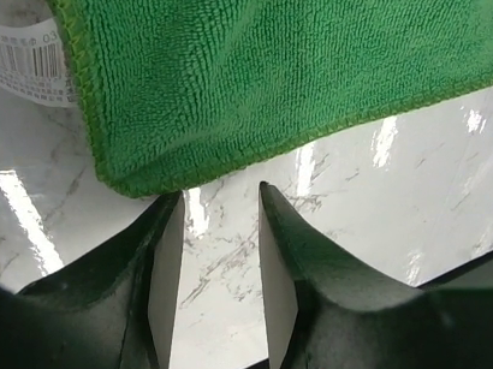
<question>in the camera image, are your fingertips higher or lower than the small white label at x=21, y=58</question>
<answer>Lower.</answer>
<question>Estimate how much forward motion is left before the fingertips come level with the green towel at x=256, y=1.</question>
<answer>About 0.007 m.</answer>
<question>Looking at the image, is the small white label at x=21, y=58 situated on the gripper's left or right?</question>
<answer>Left.</answer>
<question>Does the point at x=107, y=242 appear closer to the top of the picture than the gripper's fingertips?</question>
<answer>No.</answer>
